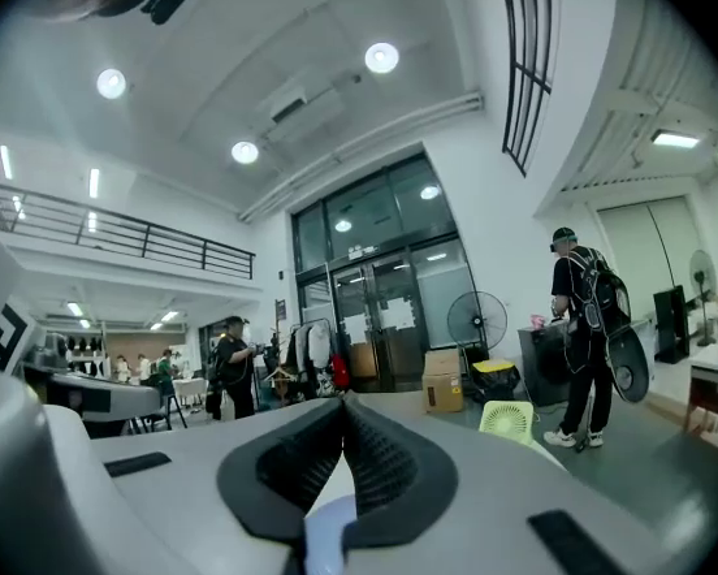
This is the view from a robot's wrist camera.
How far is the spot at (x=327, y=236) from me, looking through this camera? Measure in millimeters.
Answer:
Around 4885 millimeters.
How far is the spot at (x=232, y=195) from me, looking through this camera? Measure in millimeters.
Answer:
Around 4996 millimeters.
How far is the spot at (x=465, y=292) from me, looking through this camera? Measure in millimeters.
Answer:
Around 3362 millimeters.
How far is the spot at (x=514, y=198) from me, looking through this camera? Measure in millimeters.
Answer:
Around 2902 millimeters.
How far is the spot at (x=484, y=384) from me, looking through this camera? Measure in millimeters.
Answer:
Around 2001 millimeters.
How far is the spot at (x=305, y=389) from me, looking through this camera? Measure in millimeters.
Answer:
Around 3505 millimeters.
